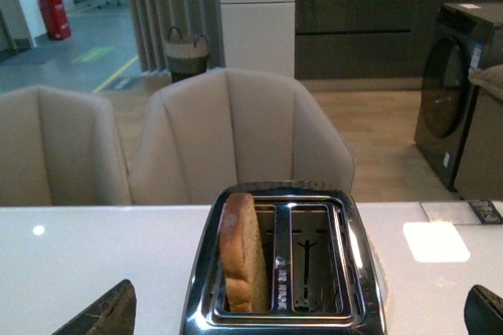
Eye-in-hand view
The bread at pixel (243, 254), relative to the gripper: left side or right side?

left

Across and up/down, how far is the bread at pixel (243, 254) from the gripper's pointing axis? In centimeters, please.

left by 2.6, down by 11.9

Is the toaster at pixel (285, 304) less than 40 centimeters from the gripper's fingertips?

yep

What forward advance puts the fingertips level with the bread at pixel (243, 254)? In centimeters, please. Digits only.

17.7

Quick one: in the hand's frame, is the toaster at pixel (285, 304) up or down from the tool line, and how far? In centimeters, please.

down by 14.7

